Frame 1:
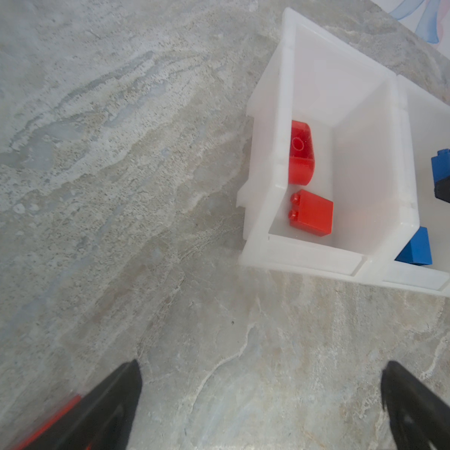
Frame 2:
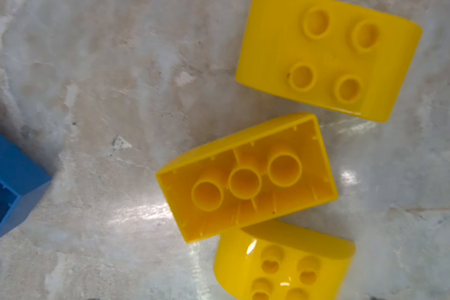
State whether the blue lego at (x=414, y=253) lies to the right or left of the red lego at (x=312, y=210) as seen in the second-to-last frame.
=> Right.
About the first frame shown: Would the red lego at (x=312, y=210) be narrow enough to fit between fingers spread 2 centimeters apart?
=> No.
